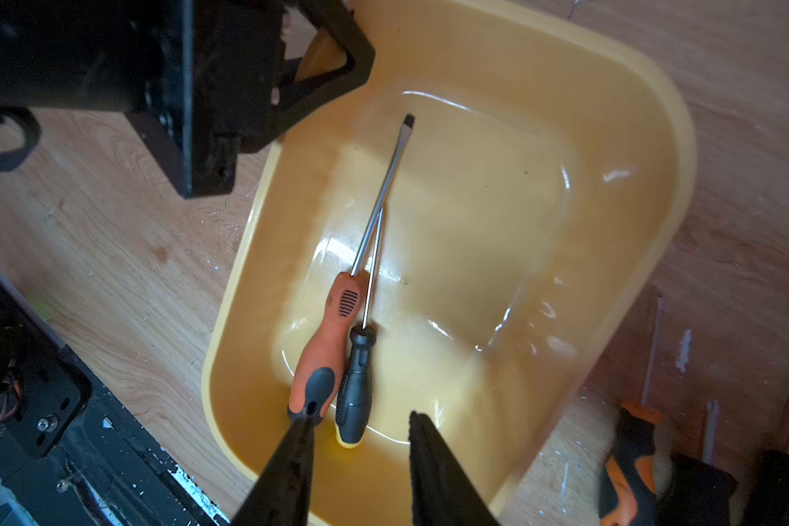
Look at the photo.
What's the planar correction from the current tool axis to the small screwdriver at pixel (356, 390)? Left by 0.5 cm, down by 6.8 cm
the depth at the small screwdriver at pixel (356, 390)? About 19.5 cm
